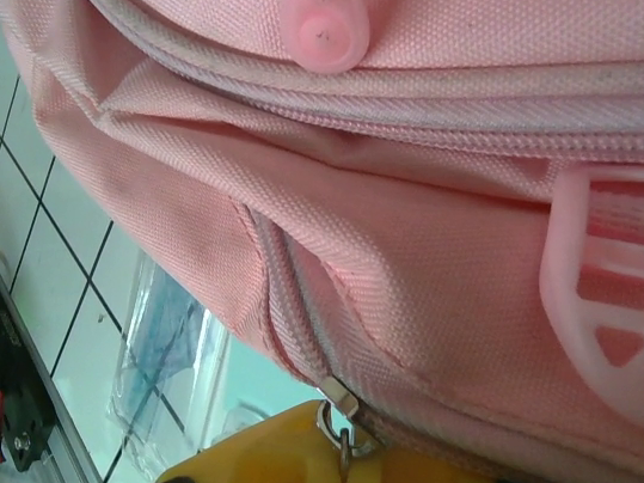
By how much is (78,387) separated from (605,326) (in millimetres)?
366

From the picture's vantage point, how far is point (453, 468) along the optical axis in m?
0.065

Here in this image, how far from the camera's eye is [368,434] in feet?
0.235

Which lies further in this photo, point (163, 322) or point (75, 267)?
point (75, 267)

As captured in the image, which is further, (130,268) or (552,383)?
(130,268)

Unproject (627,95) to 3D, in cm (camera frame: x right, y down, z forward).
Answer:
(4.0, -1.9, 6.0)

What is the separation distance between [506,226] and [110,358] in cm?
30.6

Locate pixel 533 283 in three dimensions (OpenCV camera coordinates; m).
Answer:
(0.033, 0.007, 0.072)

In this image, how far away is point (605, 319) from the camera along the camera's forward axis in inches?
2.58

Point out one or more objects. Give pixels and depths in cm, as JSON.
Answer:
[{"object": "bag", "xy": [427, 236], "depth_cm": 7.4}]

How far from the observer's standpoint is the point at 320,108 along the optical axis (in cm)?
8.0

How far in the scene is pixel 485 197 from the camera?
7.9 centimetres

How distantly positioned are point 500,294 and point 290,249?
0.115ft

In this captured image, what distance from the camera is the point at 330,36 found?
0.072 m

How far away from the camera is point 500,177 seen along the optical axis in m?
0.075

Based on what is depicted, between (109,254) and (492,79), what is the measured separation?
0.998 feet

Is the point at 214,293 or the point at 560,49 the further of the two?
the point at 214,293

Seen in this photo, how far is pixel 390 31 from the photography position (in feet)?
0.233
